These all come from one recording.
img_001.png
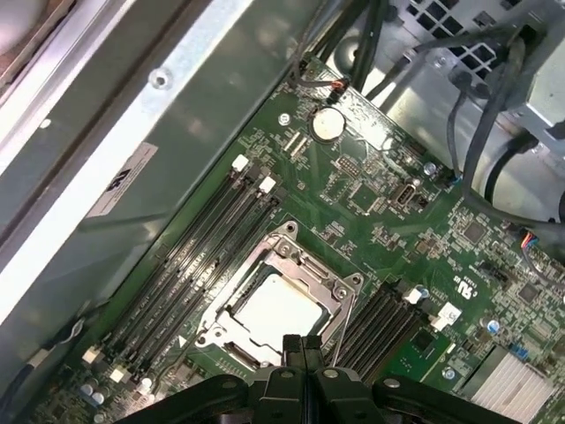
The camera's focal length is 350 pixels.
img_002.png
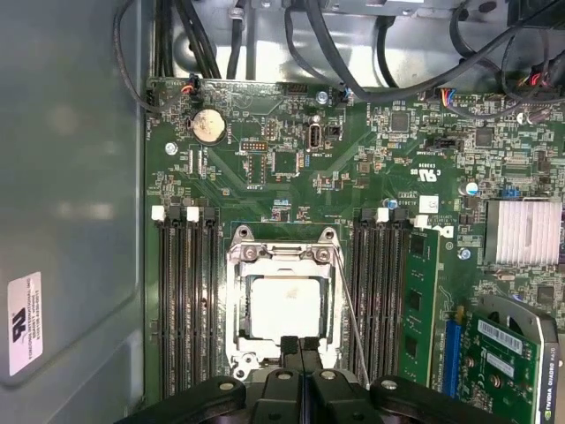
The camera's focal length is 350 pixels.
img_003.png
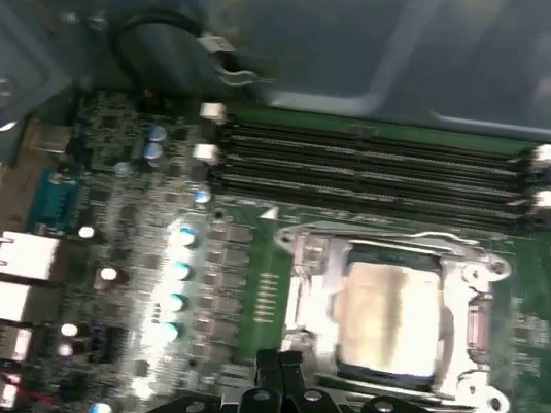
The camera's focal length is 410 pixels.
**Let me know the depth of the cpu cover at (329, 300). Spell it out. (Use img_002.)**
nine inches

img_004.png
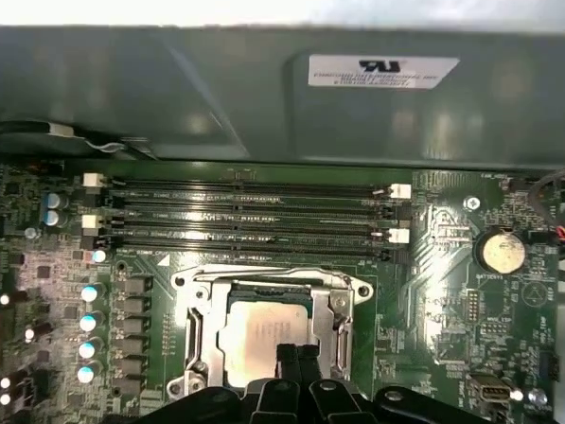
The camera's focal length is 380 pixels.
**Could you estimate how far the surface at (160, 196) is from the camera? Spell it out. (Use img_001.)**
seven inches

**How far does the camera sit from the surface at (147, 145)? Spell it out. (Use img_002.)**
nine inches

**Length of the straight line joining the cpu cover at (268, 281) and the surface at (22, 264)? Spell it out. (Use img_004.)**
five inches

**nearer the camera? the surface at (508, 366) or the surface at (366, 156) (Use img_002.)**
the surface at (508, 366)

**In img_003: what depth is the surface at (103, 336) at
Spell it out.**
seven inches

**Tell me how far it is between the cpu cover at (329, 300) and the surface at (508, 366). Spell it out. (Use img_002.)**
four inches

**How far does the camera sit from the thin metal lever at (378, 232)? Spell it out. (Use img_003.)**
seven inches

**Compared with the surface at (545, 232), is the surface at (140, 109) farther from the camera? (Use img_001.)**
no

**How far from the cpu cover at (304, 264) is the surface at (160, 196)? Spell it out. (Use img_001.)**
four inches

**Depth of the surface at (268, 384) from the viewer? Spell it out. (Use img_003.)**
five inches

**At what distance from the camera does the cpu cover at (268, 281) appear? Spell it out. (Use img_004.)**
seven inches

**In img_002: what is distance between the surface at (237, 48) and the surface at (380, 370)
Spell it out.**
nine inches

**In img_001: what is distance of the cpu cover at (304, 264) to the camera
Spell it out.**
nine inches

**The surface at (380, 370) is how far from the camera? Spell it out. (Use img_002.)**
nine inches

